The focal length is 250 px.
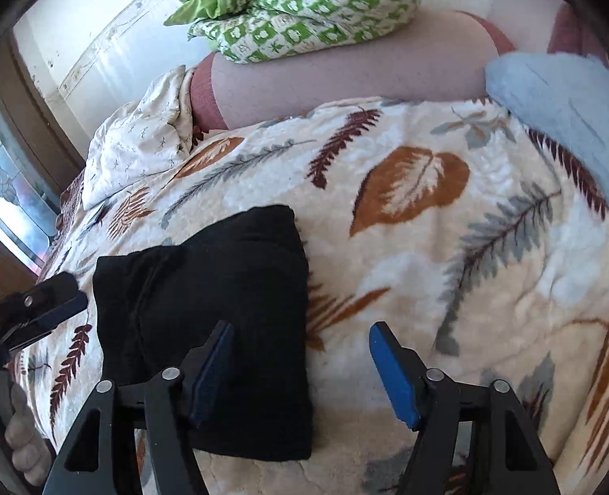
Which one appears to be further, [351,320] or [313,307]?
[313,307]

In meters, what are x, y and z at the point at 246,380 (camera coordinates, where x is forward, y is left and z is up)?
(0.107, 0.029, -0.066)

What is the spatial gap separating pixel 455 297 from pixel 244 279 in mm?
148

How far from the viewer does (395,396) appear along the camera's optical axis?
2.92 inches

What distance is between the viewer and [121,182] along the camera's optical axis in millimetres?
447

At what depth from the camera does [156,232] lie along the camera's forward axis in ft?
1.03

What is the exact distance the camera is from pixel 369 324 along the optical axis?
0.13 metres

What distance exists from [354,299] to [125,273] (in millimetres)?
175

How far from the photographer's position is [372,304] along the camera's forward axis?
0.14 meters

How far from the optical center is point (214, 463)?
0.367ft

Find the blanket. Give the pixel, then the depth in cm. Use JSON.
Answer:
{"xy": [426, 264], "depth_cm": 16.7}

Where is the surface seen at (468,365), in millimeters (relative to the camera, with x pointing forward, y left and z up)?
(119, -106, -74)

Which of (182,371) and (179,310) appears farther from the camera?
(179,310)

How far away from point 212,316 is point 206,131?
0.51 metres

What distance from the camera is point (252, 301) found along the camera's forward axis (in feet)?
0.45

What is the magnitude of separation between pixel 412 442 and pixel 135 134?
0.66 meters

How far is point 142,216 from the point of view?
0.35m

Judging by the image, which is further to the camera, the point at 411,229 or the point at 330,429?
the point at 411,229
